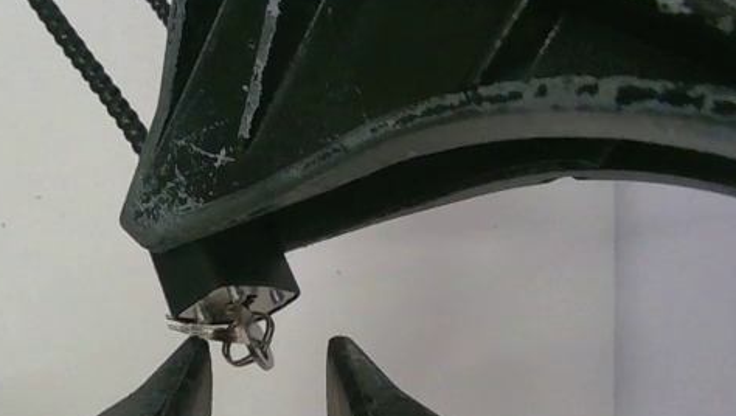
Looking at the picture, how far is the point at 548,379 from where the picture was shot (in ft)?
2.08

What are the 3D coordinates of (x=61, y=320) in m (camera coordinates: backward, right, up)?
(-0.327, -0.160, -0.058)

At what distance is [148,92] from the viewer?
36.8 centimetres

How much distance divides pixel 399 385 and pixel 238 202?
1.320 ft

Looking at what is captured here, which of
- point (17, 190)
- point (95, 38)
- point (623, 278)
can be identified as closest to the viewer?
point (17, 190)

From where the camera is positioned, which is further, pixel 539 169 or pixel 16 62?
pixel 16 62

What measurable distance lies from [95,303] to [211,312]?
231 mm

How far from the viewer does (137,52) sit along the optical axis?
0.36 m

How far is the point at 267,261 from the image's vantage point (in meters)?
0.15

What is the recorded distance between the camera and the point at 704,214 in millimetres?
668

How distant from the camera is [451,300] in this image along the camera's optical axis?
1.775ft

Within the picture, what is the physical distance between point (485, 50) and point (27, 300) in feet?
0.97

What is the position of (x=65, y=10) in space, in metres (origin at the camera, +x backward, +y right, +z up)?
(-0.337, -0.157, 0.103)

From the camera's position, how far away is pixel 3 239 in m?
0.31

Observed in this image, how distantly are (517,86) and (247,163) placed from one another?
5.3cm

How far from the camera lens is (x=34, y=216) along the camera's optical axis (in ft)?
1.05

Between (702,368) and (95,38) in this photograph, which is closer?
(95,38)
